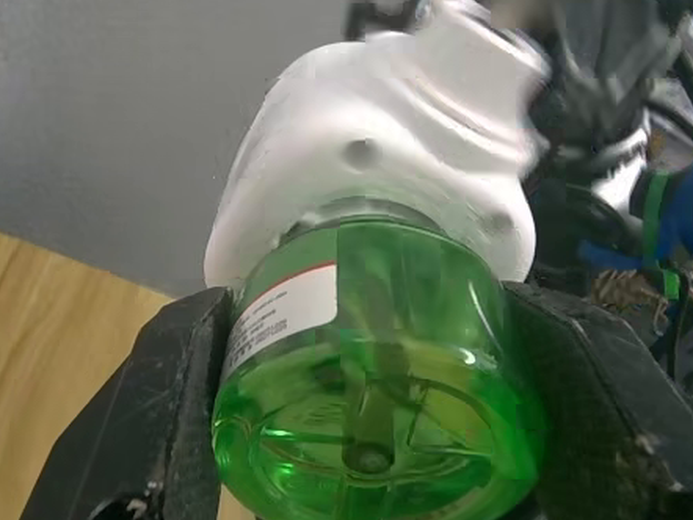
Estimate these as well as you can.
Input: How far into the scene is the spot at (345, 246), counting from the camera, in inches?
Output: I'd estimate 3.4in.
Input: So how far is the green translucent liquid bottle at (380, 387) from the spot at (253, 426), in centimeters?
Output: Just about 1.7cm.
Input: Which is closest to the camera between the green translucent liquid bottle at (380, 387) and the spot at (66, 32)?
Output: That would be the green translucent liquid bottle at (380, 387).
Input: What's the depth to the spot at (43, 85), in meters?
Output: Depth: 0.605m.
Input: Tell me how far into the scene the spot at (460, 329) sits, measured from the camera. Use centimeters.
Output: The camera is 7.7cm from the spot at (460, 329).
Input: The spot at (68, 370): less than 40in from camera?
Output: Yes
